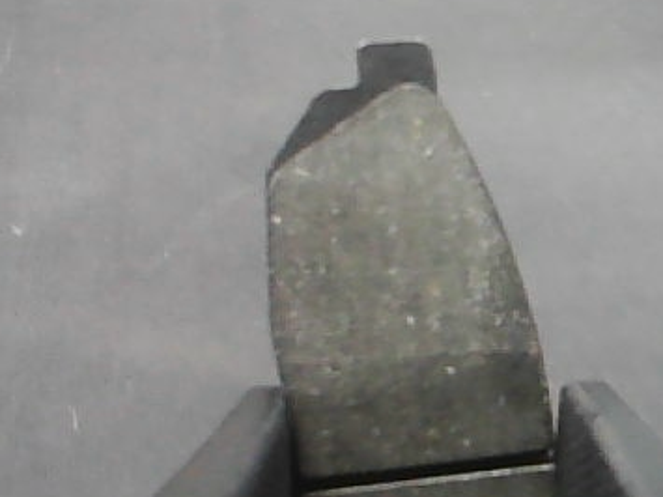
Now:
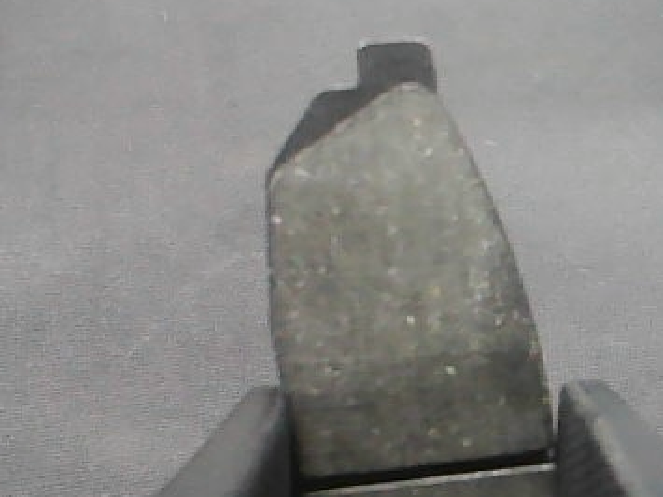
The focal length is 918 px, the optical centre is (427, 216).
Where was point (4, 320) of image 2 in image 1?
[36, 236]
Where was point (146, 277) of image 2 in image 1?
[166, 203]
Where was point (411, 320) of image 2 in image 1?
moved
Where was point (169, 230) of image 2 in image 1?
[186, 163]
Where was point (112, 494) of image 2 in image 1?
[136, 384]
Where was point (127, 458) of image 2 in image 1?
[149, 355]
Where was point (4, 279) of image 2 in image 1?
[36, 201]
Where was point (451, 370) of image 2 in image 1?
moved
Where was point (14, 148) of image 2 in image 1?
[43, 88]
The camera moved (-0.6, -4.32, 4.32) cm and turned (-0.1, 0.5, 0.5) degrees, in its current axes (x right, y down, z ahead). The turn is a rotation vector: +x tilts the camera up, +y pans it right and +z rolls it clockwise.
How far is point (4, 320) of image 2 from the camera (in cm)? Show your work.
Same point in image 1: (36, 236)
Lens distortion: small
Corrected for the turn = (36, 236) rotated by (0.1, -0.5, -0.5) degrees = (27, 238)
Disparity in y = 238 − 320 = -82 px
Pixels from centre = 238 − 216 = 22 px
Depth = (focal length × move down − pixels from centre × move ahead) ÷ disparity = (918 × (-4.32) − 22 × 4.32) ÷ (-82) = (-3965.76 − 95.04) ÷ (-82) = -4060.8 ÷ (-82) = 49.5 cm
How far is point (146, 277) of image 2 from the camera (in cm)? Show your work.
Same point in image 1: (166, 203)
Lens distortion: small
Corrected for the turn = (166, 203) rotated by (0.1, -0.5, -0.5) degrees = (157, 204)
Disparity in y = 204 − 277 = -73 px
Pixels from centre = 204 − 216 = -12 px
Depth = (focal length × move down − pixels from centre × move ahead) ÷ disparity = (918 × (-4.32) − (-12) × 4.32) ÷ (-73) = (-3965.76 − (-51.84)) ÷ (-73) = -3913.92 ÷ (-73) = 53.6 cm
